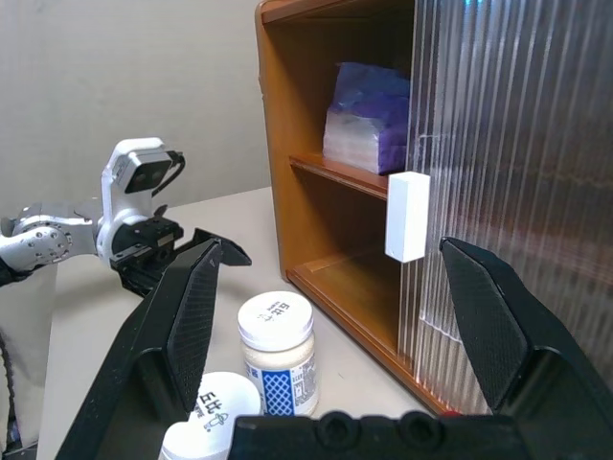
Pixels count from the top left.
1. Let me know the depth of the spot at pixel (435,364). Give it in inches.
10.8
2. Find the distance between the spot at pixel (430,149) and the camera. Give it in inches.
9.0
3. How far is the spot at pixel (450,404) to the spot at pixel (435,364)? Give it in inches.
1.2
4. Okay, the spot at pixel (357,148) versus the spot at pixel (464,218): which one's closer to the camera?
spot at pixel (464,218)
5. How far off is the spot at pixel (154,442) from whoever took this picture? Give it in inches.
2.8
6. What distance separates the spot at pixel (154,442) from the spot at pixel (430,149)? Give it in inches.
8.3
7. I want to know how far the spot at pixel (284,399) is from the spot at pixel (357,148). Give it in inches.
8.8
